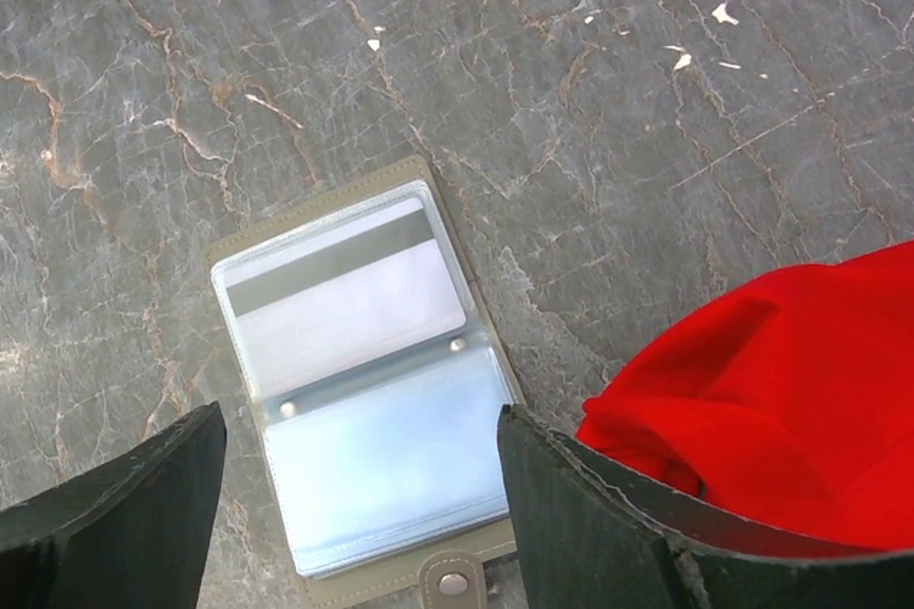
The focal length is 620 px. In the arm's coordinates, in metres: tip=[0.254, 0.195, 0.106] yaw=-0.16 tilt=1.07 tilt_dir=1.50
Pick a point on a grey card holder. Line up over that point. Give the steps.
Grey card holder: pixel (380, 381)
Going straight down, the gripper lands at: (398, 431)
Gap right in the image: about -0.007 m
Gap up in the image: about 0.019 m
Image right, in the arm's axes = (cos(yaw), sin(yaw)) = (cos(-0.16), sin(-0.16)) = (0.987, -0.159)
Image up, in the arm's axes = (-sin(yaw), cos(yaw)) = (0.159, 0.987)
Move = gap right * image right + gap up * image up = -0.007 * (0.987, -0.159) + 0.019 * (0.159, 0.987) = (-0.004, 0.020) m
New position = tip + move = (0.254, 0.195) + (-0.004, 0.020) = (0.250, 0.215) m
Distance to move = sqrt((-0.004)^2 + 0.020^2) = 0.02040 m
Lined up already (within 0.02 m)? 0.02040 >= 0.02, so no
